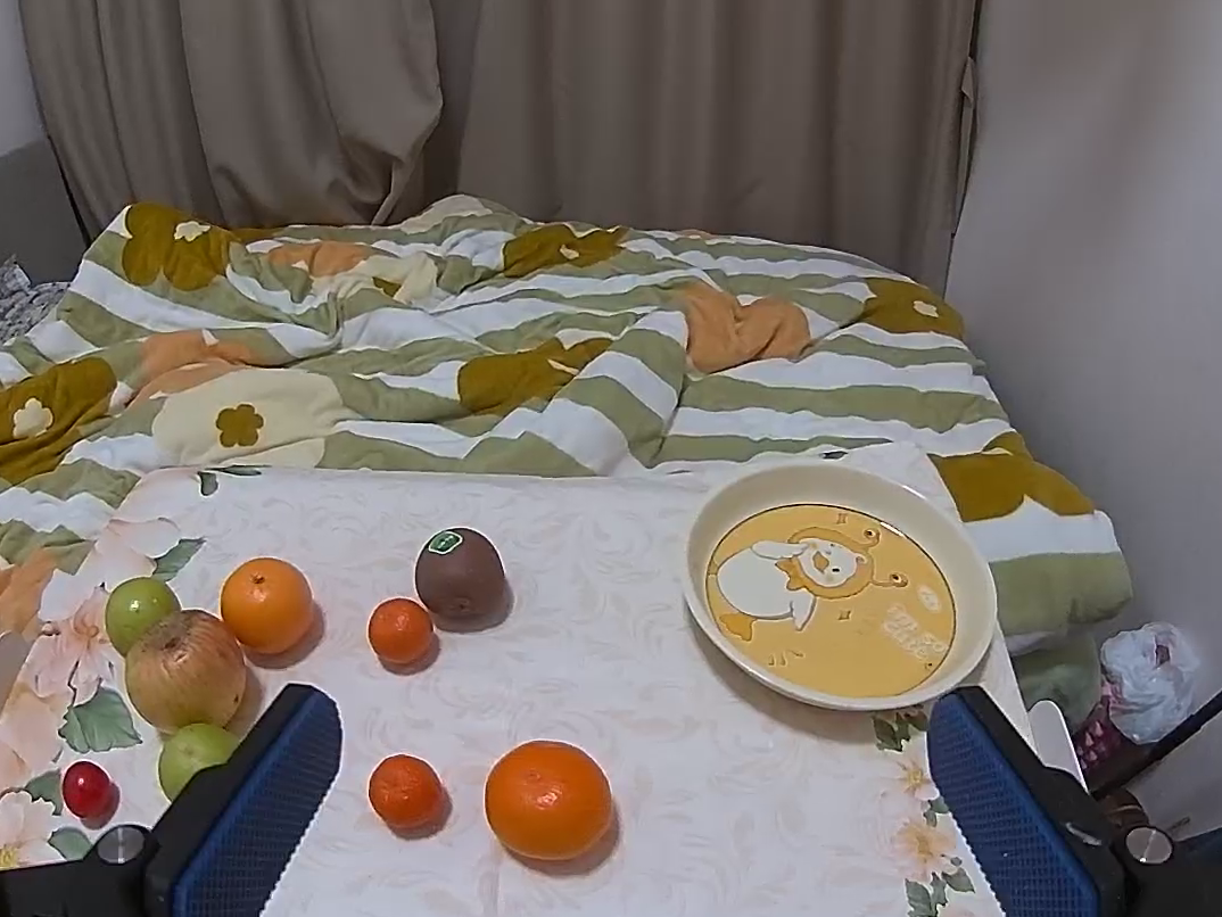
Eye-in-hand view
the kiwi how wide
In centimetres, please. Leave out the unit. -> 5.3
So which is further, the kiwi or the large orange near column 548, row 806? -> kiwi
Need depth of the bowl from the camera. In centimetres, please. Leave out the unit. -> 42.3
